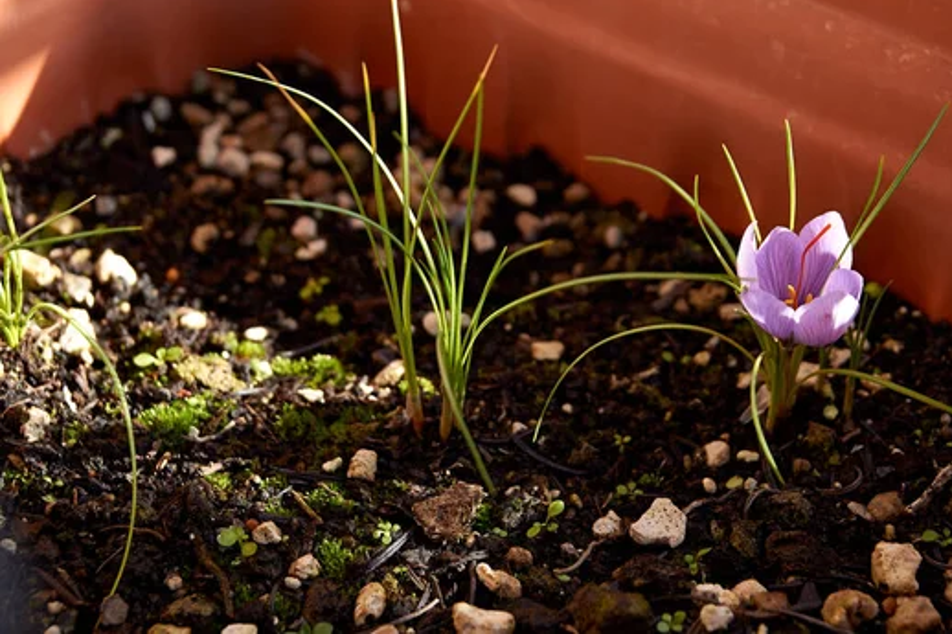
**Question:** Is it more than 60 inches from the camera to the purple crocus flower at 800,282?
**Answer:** Nope

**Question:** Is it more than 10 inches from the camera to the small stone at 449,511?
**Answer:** Yep

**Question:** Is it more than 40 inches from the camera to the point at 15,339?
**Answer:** Nope

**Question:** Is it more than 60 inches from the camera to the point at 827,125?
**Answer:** Nope

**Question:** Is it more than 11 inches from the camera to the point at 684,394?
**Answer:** Yep

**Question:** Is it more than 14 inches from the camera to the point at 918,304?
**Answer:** Yep

